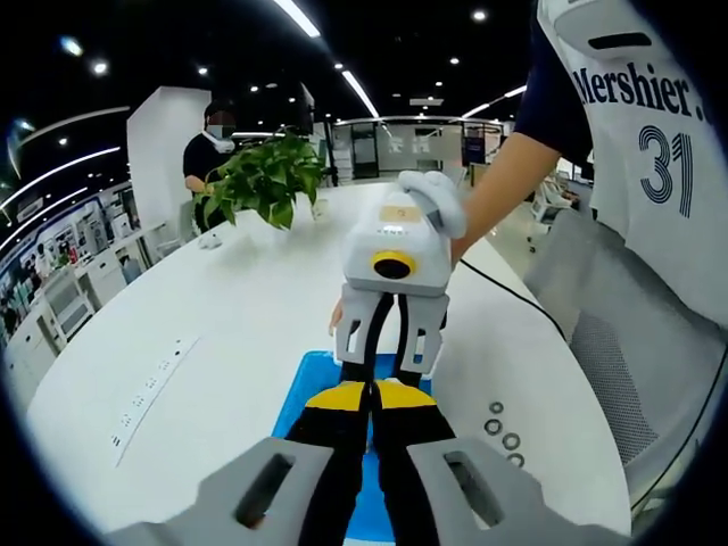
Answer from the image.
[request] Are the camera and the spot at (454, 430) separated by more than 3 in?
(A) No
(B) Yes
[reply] (B) Yes
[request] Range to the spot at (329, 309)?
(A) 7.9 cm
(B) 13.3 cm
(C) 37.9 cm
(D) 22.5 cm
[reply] (C) 37.9 cm
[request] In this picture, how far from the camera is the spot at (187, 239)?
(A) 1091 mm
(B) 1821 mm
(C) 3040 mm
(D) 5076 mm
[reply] (B) 1821 mm
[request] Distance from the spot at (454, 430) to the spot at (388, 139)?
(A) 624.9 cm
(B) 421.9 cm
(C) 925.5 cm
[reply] (A) 624.9 cm
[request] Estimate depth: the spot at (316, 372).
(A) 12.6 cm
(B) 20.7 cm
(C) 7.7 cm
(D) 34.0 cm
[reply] (B) 20.7 cm
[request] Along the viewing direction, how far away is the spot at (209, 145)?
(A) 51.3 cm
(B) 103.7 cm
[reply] (B) 103.7 cm
